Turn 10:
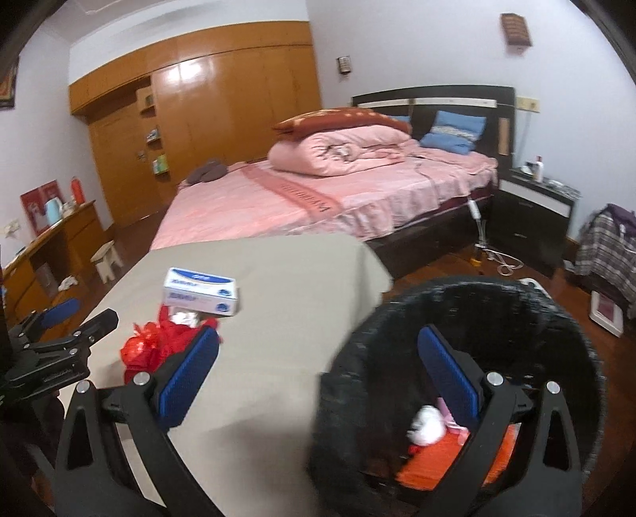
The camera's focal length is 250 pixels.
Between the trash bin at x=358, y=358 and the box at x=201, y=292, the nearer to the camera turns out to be the trash bin.
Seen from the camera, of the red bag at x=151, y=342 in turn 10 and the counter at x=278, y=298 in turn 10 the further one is the counter.
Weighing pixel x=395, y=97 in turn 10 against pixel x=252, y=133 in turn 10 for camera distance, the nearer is pixel x=395, y=97 in turn 10.
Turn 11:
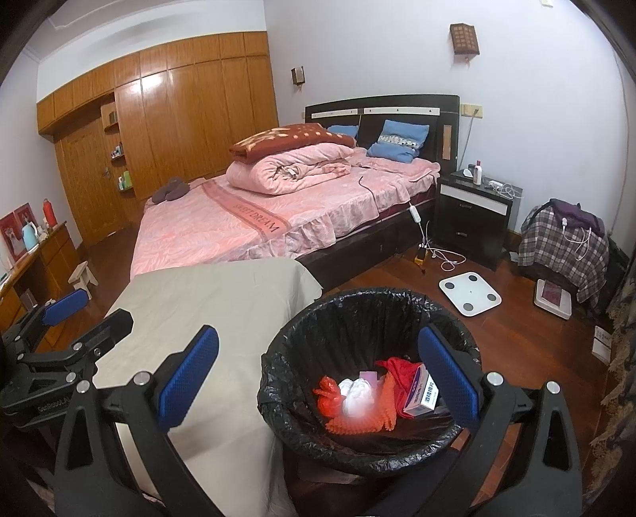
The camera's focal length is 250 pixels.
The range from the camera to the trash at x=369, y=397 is 37.3 centimetres.
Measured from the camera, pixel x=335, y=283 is 127.2 centimetres away.
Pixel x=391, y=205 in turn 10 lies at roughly 94.1 centimetres from the camera.
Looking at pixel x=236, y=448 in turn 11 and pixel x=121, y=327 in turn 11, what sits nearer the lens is pixel x=121, y=327 in turn 11.
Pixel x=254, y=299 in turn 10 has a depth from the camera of 35.4 centimetres.
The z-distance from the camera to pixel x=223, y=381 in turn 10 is 23.5 centimetres.
